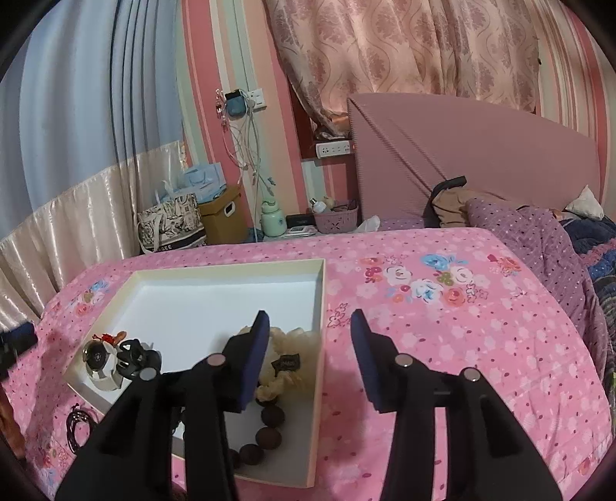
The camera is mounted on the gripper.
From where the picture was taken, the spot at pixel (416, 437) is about 41 mm away.
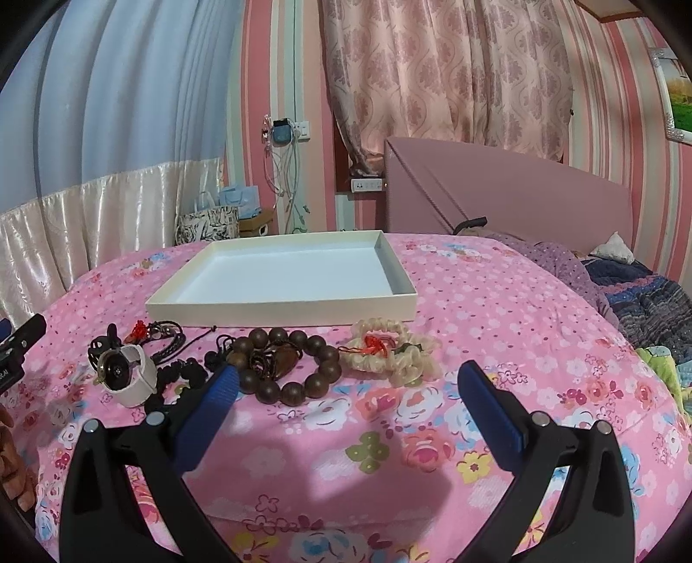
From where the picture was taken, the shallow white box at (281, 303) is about 260 mm away.
